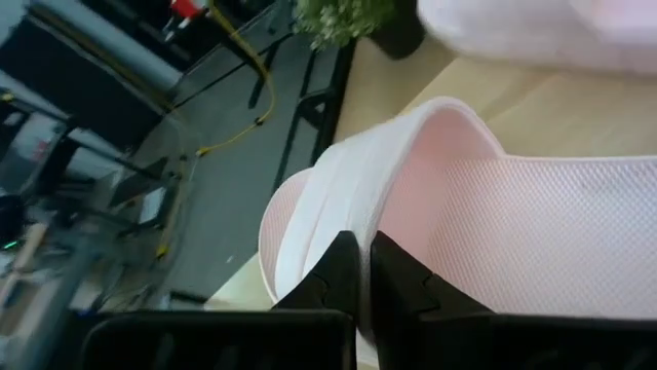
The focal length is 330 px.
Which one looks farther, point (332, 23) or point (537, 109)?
point (332, 23)

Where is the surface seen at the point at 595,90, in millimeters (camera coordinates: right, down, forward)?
(122, -45, 152)

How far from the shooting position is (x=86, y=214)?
2.775 m

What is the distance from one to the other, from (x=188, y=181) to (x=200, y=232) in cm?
78.1

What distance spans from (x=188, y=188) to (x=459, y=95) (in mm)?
3111

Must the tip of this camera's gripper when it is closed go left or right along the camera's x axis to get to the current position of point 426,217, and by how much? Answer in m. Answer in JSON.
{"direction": "right", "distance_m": 0.033}

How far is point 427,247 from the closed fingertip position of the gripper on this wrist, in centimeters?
5.1

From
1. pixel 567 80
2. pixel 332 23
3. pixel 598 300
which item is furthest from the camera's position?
pixel 332 23

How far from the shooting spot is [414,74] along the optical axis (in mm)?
451

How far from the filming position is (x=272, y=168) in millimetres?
2241

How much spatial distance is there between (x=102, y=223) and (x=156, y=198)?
1.561 feet

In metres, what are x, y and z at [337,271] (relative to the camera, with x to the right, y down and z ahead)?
(0.001, 0.019, 0.074)

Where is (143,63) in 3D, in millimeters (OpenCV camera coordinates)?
(-2585, -1716, 4526)

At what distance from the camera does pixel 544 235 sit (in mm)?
133

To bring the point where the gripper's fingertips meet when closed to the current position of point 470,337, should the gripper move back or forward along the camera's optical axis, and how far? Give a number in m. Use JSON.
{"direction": "back", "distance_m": 0.072}

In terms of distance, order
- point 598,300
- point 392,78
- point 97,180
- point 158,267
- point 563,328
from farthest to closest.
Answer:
point 97,180 → point 158,267 → point 392,78 → point 598,300 → point 563,328

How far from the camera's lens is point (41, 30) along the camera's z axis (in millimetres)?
3369

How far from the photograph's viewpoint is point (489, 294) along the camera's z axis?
0.136m

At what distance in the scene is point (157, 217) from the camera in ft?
9.592

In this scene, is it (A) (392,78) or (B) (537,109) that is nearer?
(B) (537,109)

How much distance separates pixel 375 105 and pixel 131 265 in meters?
2.871

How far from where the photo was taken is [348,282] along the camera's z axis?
69 mm

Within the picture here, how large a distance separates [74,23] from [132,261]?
128.46 inches

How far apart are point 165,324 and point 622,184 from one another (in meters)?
0.158

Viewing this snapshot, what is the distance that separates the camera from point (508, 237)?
0.139 m

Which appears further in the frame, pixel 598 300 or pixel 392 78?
pixel 392 78

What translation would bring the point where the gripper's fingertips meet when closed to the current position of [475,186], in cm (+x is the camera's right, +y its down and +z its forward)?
(5.5, -2.0, 4.0)
